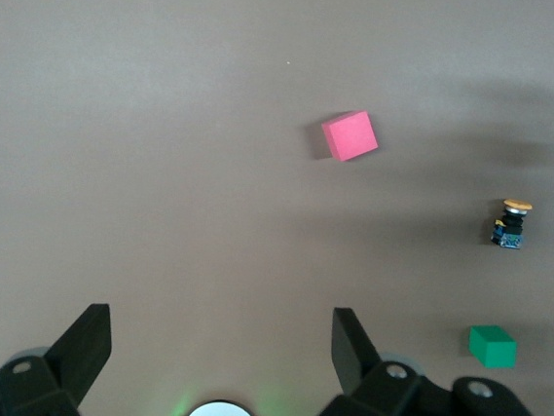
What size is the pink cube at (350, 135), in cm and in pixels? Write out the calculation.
Actual size ≈ 6.6 cm
Opposite edges: (328, 143), (371, 128)
Size in the image = √((371 − 328)² + (143 − 128)²) = 46 px
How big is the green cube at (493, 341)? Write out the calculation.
Actual size ≈ 7.0 cm
Opposite edges: (493, 325), (493, 367)
Size in the image = 367 − 325 = 42 px
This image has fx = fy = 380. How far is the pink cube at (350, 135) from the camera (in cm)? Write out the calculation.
Depth = focal length × actual size ÷ size in the image = 380 × 6.6 ÷ 46 = 54.5 cm
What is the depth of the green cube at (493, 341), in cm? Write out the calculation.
Depth = focal length × actual size ÷ size in the image = 380 × 7.0 ÷ 42 = 63.3 cm
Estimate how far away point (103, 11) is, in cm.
59.3
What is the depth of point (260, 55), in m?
0.601
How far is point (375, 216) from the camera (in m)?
0.647
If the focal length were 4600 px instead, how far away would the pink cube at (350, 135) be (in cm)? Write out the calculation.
Depth = focal length × actual size ÷ size in the image = 4600 × 6.6 ÷ 46 = 660.0 cm
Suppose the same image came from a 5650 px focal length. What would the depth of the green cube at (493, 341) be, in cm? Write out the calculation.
Depth = focal length × actual size ÷ size in the image = 5650 × 7.0 ÷ 42 = 941.7 cm
